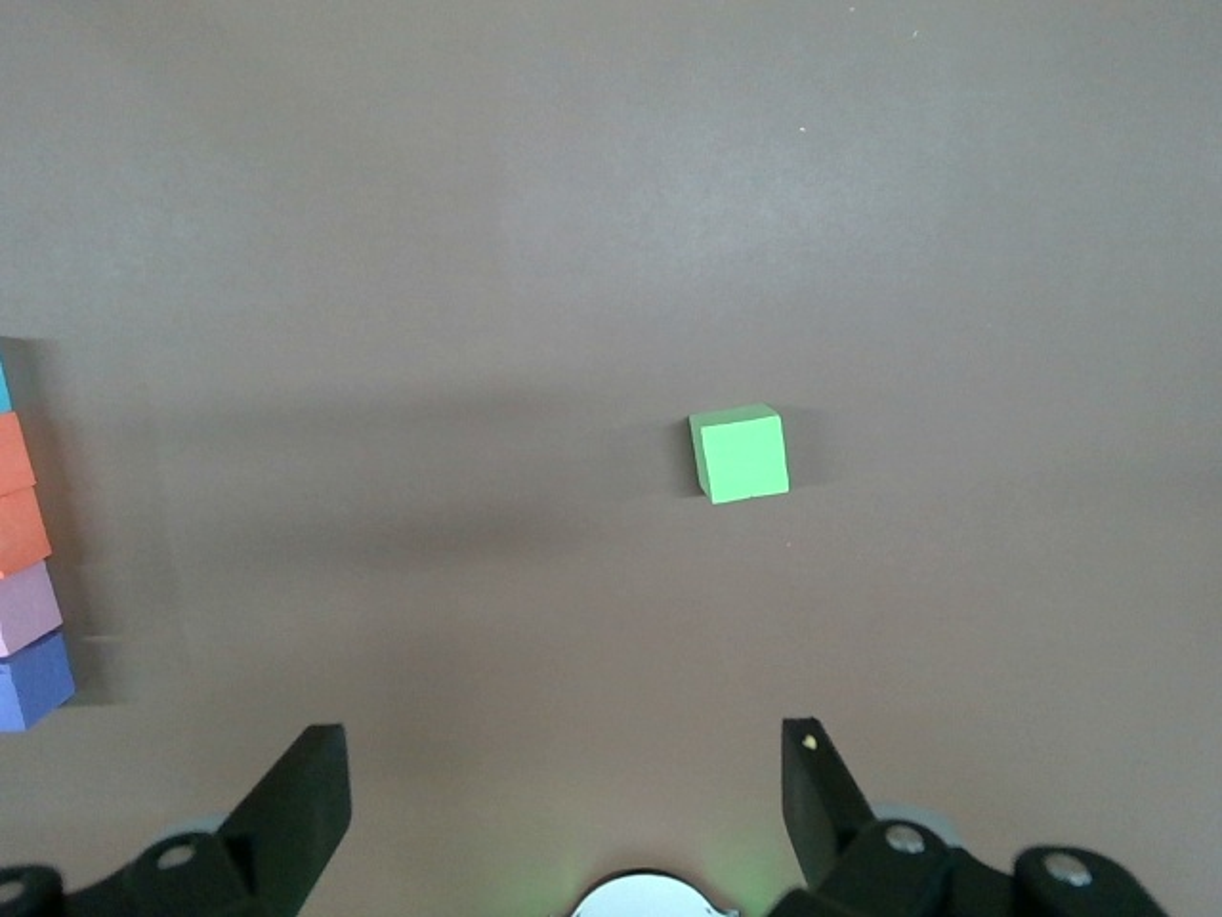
How far is the green cube from where the picture was taken? A rough figure will do.

About 54 cm

Please work out how wide the green cube is. A rough figure will do.

About 6 cm

Depth of the purple block at x=27, y=597 from the viewer? A rough figure will do.

About 60 cm

